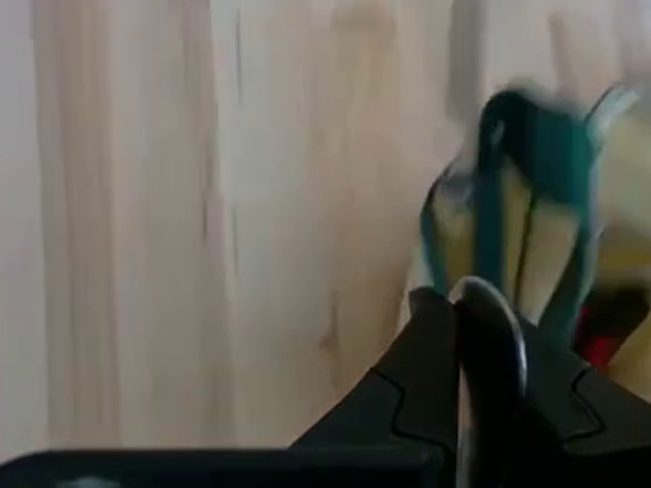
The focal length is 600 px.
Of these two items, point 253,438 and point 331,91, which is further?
point 331,91

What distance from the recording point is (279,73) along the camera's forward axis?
289mm

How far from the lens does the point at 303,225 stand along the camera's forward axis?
10.97 inches

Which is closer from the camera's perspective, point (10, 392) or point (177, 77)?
point (10, 392)

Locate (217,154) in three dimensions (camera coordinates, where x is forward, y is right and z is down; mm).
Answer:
(279, -47, -40)

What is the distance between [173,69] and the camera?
0.282 m

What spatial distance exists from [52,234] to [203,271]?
0.061m

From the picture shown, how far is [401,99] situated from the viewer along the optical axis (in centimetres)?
29.5

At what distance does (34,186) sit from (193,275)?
73 mm

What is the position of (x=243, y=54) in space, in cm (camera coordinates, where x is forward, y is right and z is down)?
(28.7, -3.7, -8.9)

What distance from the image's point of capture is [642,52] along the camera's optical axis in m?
0.319

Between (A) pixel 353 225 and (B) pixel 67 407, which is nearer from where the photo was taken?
(B) pixel 67 407

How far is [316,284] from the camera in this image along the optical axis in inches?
10.84

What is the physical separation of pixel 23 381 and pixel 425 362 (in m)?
0.224

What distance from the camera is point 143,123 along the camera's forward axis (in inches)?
10.88

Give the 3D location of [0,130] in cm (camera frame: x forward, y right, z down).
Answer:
(26.8, -13.2, -4.7)

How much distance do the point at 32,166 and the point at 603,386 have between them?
0.257 metres

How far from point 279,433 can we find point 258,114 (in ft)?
0.465

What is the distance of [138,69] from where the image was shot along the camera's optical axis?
280mm

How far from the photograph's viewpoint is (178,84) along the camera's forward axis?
0.923ft
